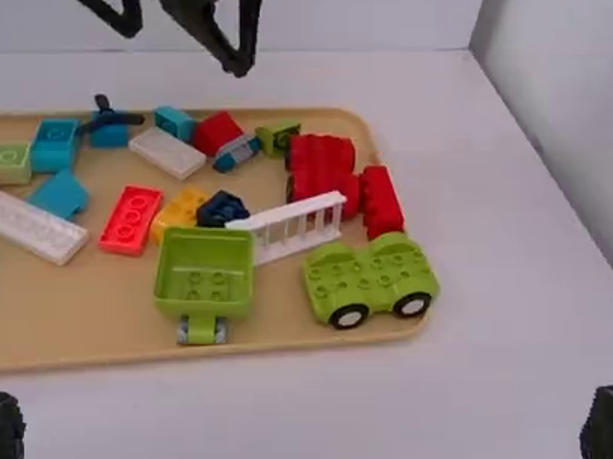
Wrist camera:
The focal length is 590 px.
Question: Is the green toy vehicle at (x=387, y=275) inside 800 mm of the manipulator's finger tips? Yes or no?
Answer: Yes.

